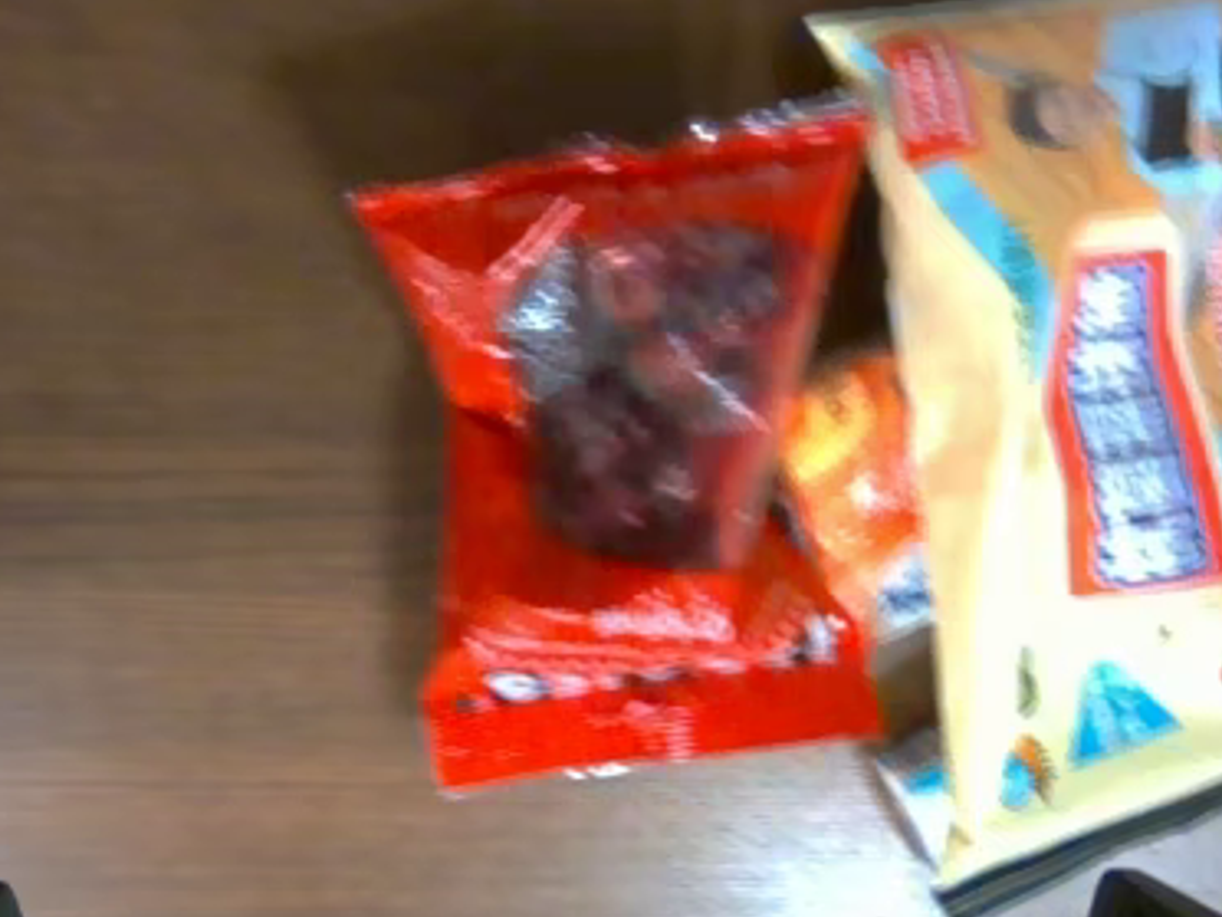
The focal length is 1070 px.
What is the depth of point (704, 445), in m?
0.237
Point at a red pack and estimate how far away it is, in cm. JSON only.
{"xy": [609, 271], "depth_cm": 23.1}
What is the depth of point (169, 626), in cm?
27.6
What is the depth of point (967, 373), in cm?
24.5
